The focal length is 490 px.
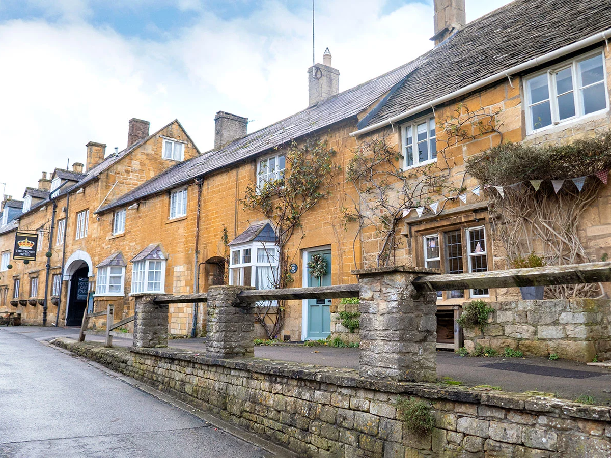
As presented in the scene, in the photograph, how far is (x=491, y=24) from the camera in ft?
39.6

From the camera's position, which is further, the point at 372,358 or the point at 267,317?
the point at 267,317

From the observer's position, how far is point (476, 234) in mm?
9093

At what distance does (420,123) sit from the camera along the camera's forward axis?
410 inches

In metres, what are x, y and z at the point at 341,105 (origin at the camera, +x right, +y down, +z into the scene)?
(1.04, -3.53, 13.93)

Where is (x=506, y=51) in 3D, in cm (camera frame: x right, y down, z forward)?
(403, -357, 964)

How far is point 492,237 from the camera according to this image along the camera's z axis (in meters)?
8.57

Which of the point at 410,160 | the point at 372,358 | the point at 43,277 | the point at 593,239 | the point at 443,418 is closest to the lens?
the point at 443,418

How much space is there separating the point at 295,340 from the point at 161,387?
4.42 metres

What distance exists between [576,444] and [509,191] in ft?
18.7

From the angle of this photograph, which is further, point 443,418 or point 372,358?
point 372,358

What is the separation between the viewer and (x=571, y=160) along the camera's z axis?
7148 mm

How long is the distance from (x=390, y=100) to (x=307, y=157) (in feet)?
8.30

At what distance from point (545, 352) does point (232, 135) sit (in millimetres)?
16516

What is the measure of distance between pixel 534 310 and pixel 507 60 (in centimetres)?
479

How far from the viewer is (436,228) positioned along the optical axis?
9605 mm

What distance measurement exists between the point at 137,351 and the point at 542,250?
7.68 meters

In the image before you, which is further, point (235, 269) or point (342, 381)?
point (235, 269)

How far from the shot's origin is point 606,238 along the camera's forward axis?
7067 mm

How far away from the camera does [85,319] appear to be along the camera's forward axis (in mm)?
14076

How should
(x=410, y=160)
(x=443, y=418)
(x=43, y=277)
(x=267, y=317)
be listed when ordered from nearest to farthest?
(x=443, y=418), (x=410, y=160), (x=267, y=317), (x=43, y=277)

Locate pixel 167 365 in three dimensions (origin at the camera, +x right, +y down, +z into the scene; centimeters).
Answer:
(-241, 240, 869)

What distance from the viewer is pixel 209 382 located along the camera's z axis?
24.1ft
